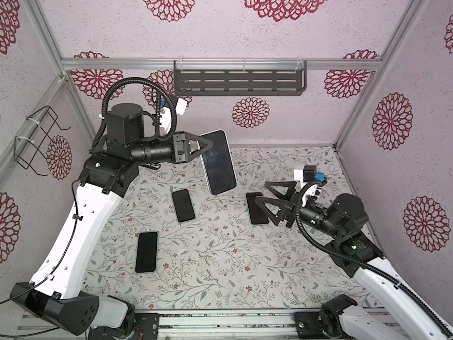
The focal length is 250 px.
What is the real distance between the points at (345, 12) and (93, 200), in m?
0.944
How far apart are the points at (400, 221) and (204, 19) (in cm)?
96.8
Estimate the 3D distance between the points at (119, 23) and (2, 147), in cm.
52.5
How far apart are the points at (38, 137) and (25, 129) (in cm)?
4.5
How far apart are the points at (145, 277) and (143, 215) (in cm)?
23.8
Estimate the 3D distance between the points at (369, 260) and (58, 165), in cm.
102.1
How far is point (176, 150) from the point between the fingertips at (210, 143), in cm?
10.8
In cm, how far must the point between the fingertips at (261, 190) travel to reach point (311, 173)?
14.1
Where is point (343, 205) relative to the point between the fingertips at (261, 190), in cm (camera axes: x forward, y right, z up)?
-13.1, 14.2, -2.0
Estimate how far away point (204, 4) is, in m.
0.805
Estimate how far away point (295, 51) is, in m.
0.925
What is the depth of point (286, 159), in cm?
119.2
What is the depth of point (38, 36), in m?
0.838
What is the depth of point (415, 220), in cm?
83.7
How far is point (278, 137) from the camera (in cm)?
126.1
